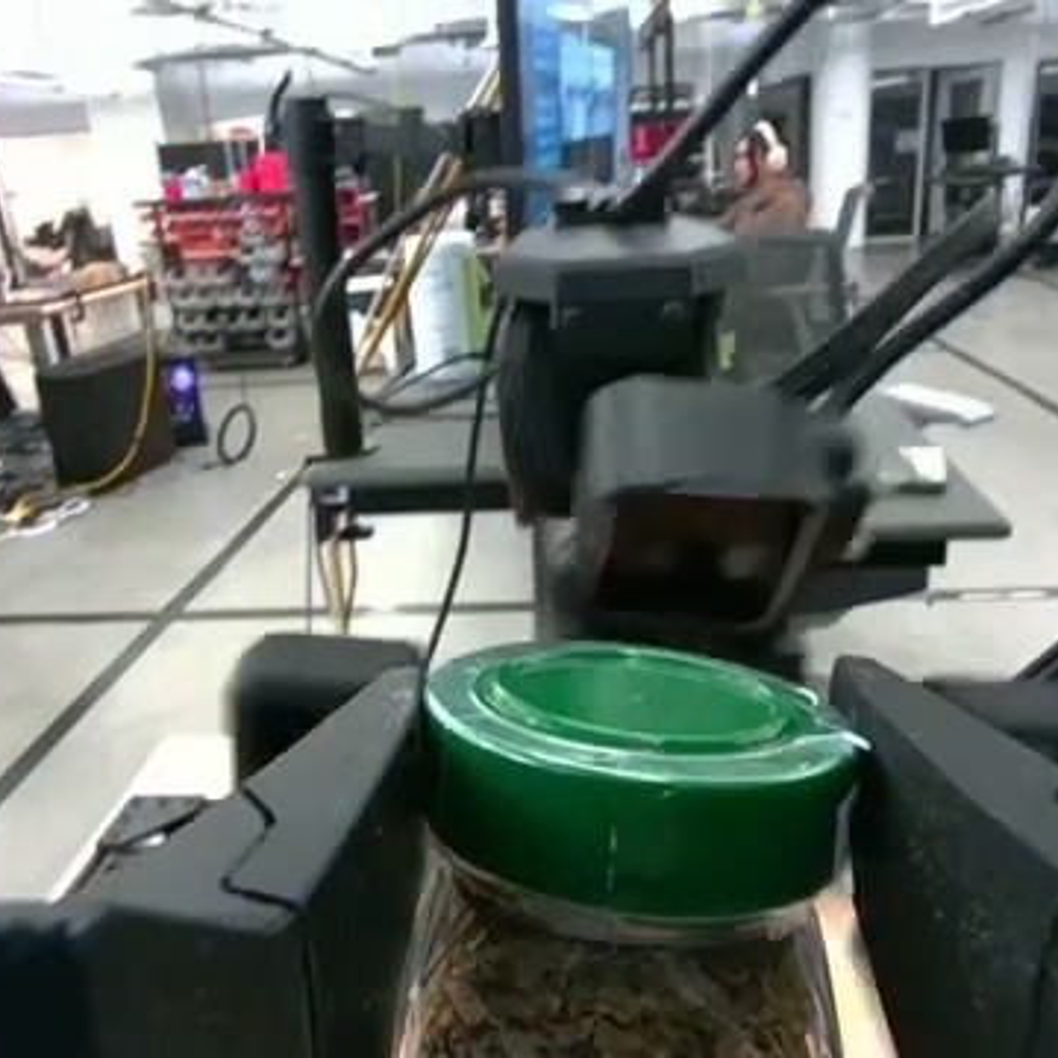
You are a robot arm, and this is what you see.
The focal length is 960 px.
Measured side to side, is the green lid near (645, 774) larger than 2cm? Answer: Yep.
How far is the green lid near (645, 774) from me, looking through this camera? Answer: 7.9cm.
